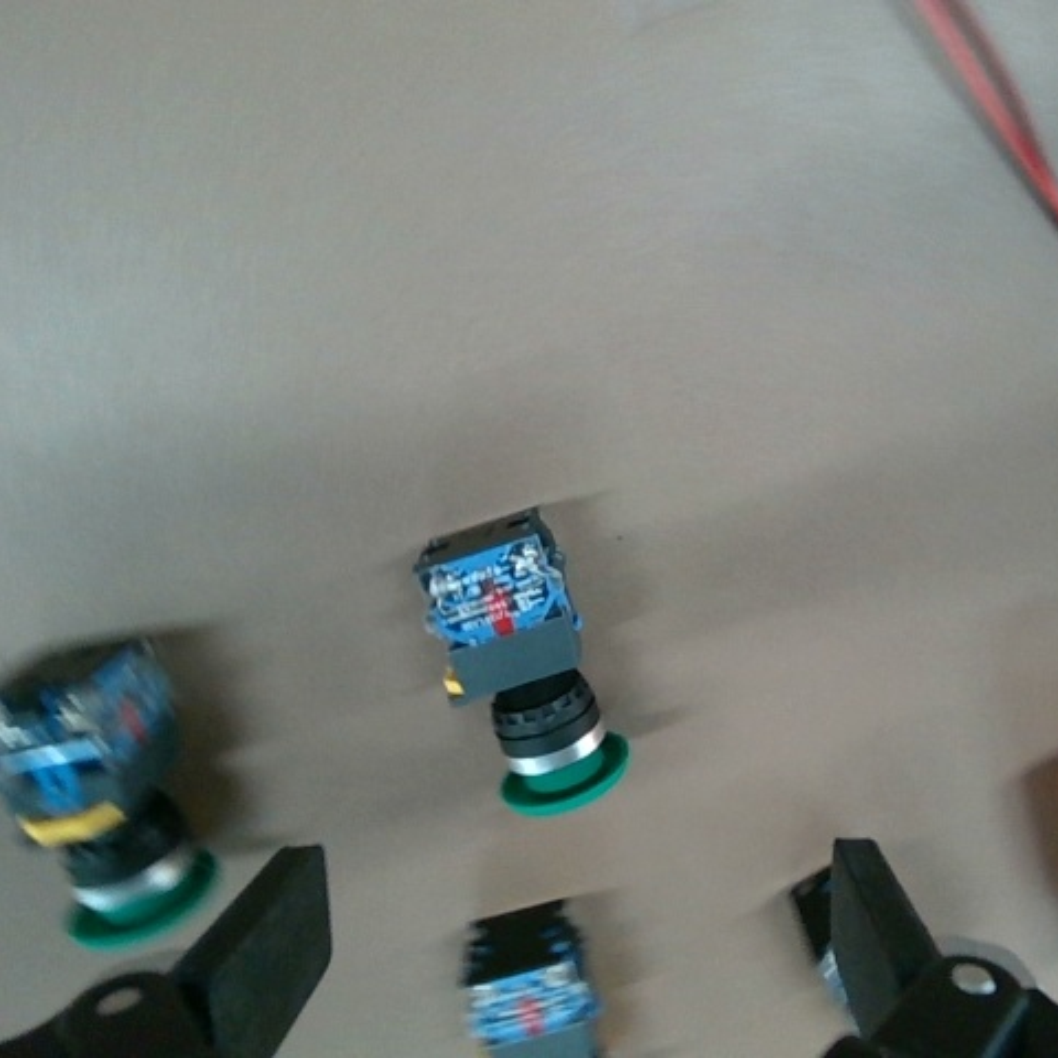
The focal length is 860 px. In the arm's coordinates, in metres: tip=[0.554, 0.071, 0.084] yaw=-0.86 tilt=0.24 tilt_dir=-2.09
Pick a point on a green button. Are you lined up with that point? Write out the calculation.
Green button: at (521, 660)
Where the gripper would land: (579, 689)
Error right in the image ≈ -0.014 m
Error up in the image ≈ 0.012 m
Image right, in the arm's axes = (cos(yaw), sin(yaw)) = (cos(-0.86), sin(-0.86)) = (0.652, -0.758)
Image up, in the arm's axes = (-sin(yaw), cos(yaw)) = (0.758, 0.652)
Move = error right * image right + error up * image up = -0.014 * (0.652, -0.758) + 0.012 * (0.758, 0.652) = (0.000, 0.018) m
New position = tip + move = (0.554, 0.071) + (0.000, 0.018) = (0.554, 0.089) m
Length of the move = sqrt(0.000^2 + 0.018^2) = 0.018 m
Lined up (within 0.02 m)? 0.018 < 0.02, so yes
